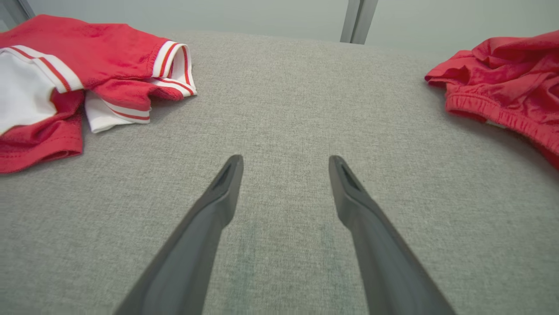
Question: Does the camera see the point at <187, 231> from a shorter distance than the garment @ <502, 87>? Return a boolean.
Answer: True

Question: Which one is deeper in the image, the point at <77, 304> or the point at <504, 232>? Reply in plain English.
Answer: The point at <504, 232> is further.

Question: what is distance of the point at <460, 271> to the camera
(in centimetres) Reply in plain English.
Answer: About 12.8 centimeters from the camera.

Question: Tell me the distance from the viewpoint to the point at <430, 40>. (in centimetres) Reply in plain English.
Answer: Roughly 62.6 centimeters from the viewpoint.

